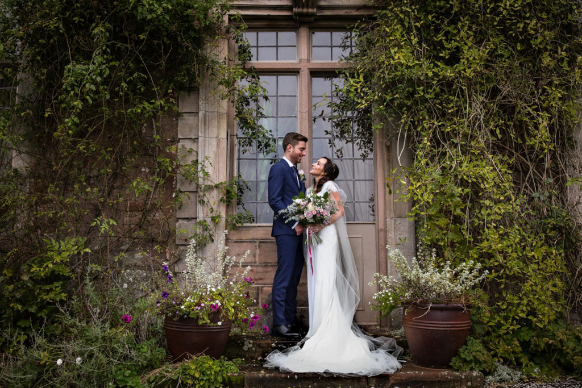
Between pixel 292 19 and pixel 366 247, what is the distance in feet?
9.45

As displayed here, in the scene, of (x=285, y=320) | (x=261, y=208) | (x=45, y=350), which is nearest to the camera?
(x=45, y=350)

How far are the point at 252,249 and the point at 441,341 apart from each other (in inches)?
89.9

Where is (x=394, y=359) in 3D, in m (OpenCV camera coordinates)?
(0.89, 1.42, 4.09)

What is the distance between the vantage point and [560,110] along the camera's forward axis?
16.9 feet

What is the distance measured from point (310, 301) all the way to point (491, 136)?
260 centimetres

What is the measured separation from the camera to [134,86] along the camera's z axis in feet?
17.7

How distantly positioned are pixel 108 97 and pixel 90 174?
0.95 metres

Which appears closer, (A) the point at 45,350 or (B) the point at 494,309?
(A) the point at 45,350

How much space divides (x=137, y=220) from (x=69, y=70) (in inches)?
66.8

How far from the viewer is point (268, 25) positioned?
5.83 metres

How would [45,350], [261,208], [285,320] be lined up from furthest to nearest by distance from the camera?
[261,208], [285,320], [45,350]

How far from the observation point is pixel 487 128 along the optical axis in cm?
500

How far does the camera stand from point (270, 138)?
565 cm

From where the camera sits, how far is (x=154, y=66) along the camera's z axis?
5.50m

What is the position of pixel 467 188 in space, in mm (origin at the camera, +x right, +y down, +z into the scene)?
(1842, -59, 4988)

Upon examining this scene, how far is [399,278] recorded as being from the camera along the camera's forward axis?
5.19 meters

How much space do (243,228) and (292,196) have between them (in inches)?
32.4

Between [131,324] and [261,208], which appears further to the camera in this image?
[261,208]

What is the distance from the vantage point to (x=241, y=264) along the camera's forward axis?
16.5 ft

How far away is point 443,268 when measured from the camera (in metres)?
4.93

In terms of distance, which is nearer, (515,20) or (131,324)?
(131,324)

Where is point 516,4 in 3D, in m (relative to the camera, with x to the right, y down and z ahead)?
(2.34, -1.96, 4.95)
